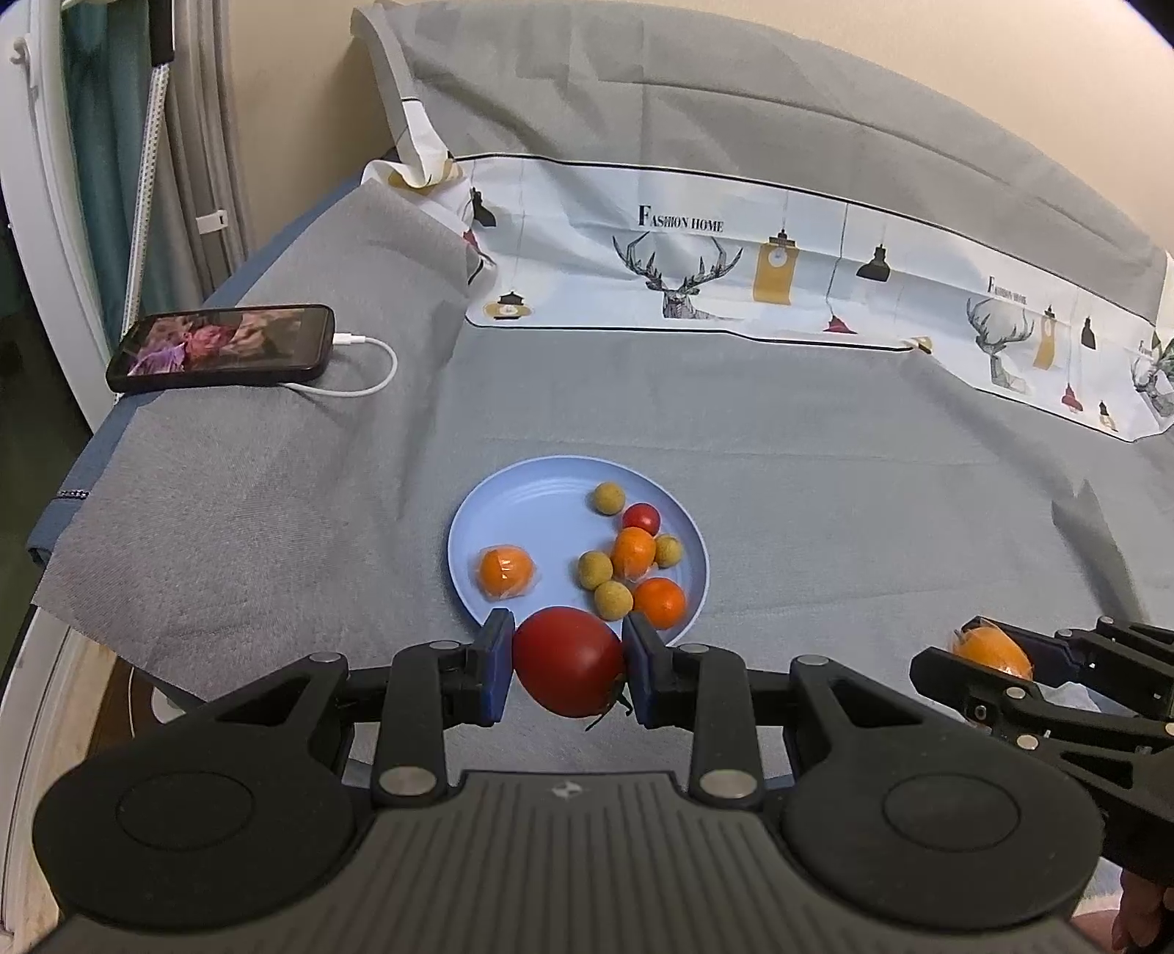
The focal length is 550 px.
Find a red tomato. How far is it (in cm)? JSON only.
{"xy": [569, 657], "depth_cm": 13.0}
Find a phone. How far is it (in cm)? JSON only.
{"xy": [283, 343], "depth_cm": 30.5}
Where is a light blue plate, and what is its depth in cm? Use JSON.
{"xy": [532, 505], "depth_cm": 44.2}
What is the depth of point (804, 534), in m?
0.47
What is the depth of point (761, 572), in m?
0.43
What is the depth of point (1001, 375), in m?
0.72
